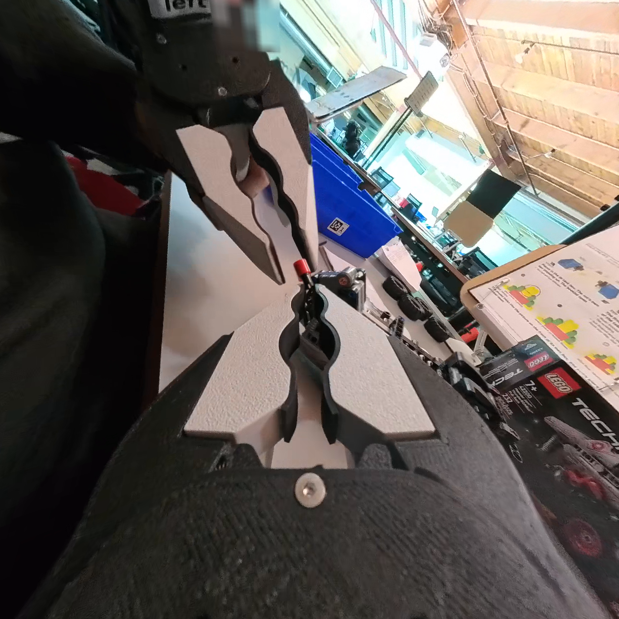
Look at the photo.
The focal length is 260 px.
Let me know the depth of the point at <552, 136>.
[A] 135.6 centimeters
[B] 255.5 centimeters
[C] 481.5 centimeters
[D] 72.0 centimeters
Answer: [C] 481.5 centimeters
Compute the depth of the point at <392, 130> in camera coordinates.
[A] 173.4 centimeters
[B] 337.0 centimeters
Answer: [B] 337.0 centimeters
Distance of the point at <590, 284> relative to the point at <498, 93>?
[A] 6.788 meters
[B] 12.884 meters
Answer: [A] 6.788 meters
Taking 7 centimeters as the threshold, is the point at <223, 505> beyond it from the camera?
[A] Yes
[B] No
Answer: [B] No
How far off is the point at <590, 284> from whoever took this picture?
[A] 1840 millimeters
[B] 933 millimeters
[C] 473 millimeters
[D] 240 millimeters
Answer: [C] 473 millimeters
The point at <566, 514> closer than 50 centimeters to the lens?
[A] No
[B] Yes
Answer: [B] Yes
